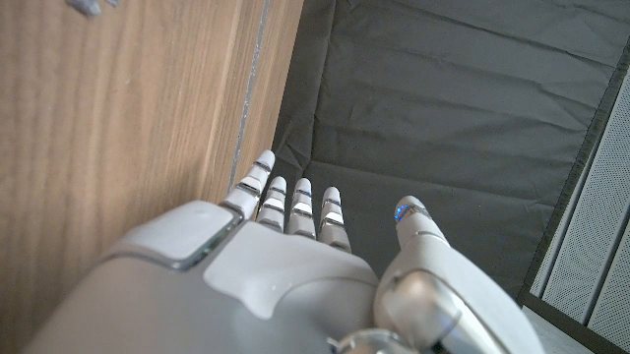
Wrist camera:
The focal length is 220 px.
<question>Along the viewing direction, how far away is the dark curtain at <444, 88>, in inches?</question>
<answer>22.4 inches</answer>
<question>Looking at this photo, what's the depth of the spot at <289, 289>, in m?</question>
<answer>0.062 metres</answer>
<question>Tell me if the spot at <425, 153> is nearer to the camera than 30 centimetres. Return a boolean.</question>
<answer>false</answer>
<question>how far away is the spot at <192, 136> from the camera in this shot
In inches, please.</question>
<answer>7.2 inches</answer>
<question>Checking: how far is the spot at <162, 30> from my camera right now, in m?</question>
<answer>0.126 metres</answer>
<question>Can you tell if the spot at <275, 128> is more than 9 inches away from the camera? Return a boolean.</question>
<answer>true</answer>
